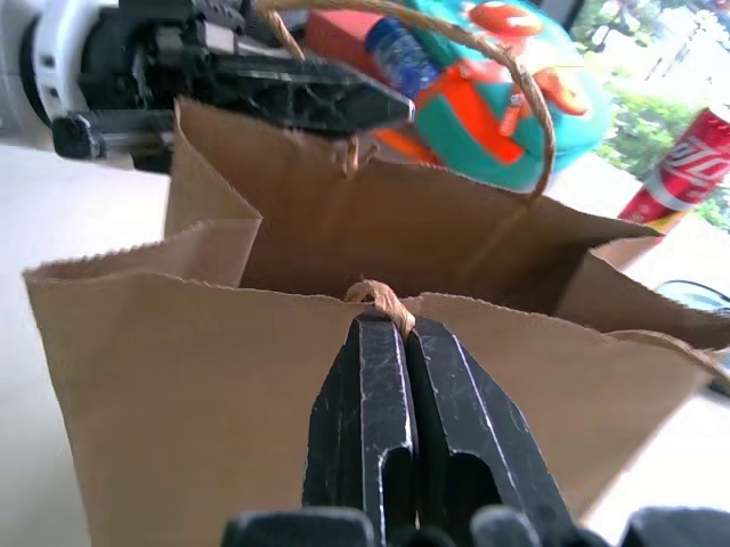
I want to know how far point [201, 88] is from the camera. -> 170 mm
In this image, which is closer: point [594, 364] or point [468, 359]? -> point [468, 359]
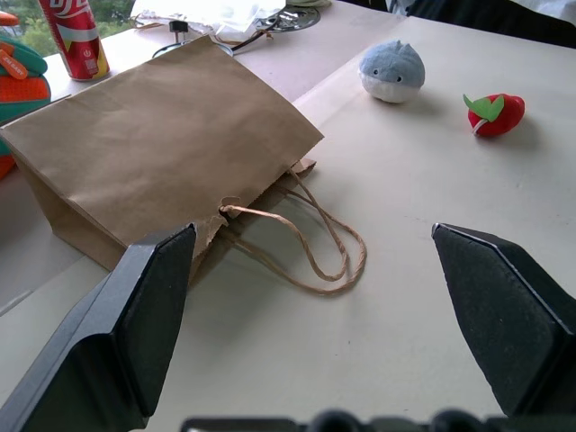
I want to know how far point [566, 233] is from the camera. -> 293 mm
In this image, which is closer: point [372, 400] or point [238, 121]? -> point [372, 400]
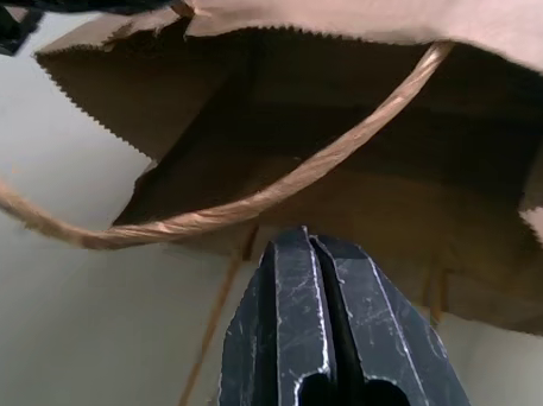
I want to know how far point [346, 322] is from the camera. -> 65 mm
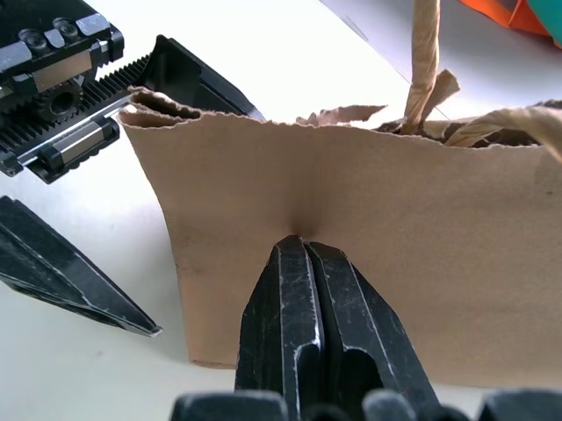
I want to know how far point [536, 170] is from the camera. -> 79 mm
